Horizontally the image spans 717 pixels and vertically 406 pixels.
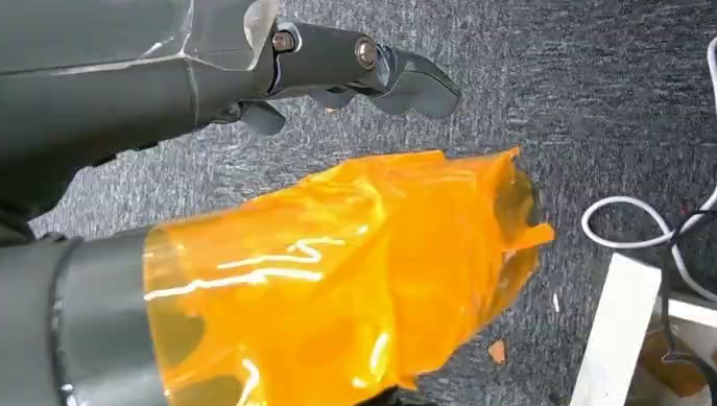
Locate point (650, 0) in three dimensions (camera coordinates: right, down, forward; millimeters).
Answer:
(371, -257, 585)

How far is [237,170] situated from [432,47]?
0.39 meters

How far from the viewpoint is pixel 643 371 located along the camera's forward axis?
21.69 inches

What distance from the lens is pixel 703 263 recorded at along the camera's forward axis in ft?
1.80

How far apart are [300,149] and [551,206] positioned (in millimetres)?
400

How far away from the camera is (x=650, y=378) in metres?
0.55

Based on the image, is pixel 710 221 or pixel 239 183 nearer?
pixel 710 221

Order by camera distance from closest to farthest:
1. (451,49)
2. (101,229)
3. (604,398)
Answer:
(604,398)
(451,49)
(101,229)

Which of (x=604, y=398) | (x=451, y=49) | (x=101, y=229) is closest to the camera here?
(x=604, y=398)

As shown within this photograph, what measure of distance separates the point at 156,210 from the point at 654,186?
0.82 m

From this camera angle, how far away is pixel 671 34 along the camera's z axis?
1.885 feet

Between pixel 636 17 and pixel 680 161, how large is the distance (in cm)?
19.4

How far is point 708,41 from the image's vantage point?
56.2 cm

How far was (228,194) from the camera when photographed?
80.6 cm

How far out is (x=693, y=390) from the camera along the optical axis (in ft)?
1.75

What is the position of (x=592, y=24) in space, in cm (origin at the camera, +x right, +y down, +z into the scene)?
(30.9, -23.7, 60.7)

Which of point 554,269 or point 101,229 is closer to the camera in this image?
point 554,269

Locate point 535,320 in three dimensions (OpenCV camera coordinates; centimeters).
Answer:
(24.3, 16.3, 61.7)

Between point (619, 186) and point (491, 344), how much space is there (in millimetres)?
273

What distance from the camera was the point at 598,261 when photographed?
1.942 feet

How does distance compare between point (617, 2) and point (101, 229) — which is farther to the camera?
point (101, 229)

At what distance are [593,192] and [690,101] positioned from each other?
0.501 feet

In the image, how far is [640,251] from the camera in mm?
573
